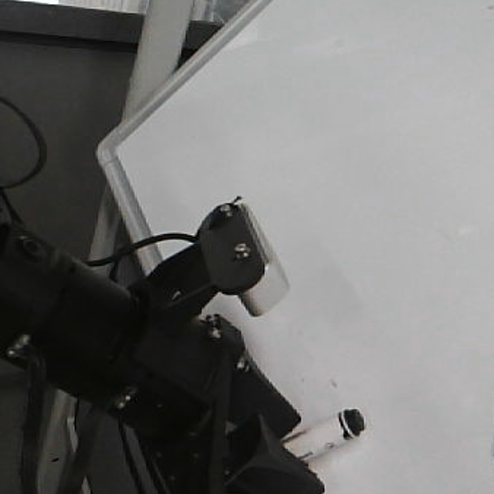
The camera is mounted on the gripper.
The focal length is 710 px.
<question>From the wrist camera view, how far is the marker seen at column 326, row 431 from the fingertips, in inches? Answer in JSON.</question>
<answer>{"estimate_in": 12.3}</answer>
